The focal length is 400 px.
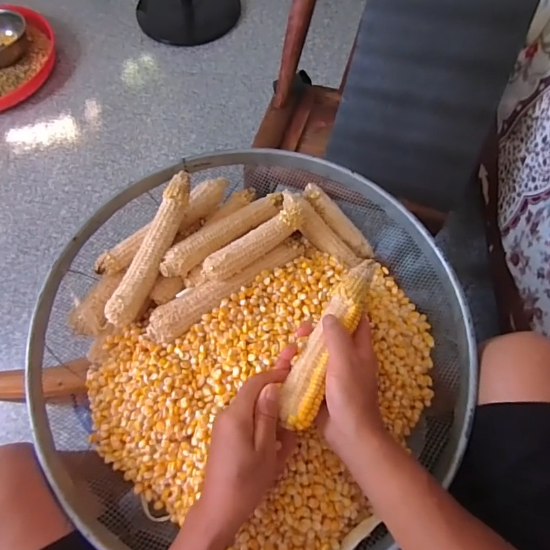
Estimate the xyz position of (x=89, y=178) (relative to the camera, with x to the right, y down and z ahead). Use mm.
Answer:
(-524, -273, 1096)

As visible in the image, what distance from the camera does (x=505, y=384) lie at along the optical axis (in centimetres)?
44.8

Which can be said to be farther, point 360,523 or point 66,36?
point 66,36

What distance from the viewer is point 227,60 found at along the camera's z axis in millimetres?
1260

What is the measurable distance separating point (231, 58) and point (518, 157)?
0.93m

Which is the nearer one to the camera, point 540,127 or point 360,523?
point 360,523

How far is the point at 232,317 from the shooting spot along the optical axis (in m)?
0.51

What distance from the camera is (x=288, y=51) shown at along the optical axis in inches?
27.83

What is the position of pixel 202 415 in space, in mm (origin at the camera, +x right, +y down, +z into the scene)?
(-83, 157, 465)

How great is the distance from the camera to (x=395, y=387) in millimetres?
482

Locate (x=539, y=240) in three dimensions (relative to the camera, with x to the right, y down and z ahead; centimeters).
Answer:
(41.5, -5.8, 66.0)

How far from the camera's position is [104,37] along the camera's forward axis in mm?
1296

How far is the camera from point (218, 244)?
52.8cm

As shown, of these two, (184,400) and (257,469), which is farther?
(184,400)

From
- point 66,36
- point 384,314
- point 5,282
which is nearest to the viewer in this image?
point 384,314

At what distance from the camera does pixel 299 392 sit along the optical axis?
413 millimetres

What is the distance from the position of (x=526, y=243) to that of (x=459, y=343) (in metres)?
0.33

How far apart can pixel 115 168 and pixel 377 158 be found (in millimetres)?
756

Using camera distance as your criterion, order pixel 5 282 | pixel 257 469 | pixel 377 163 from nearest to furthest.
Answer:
pixel 257 469, pixel 377 163, pixel 5 282

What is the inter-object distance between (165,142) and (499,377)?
1020mm

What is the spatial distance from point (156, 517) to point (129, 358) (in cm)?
17.7

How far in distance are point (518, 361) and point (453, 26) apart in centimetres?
50.4

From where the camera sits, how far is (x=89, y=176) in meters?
1.10
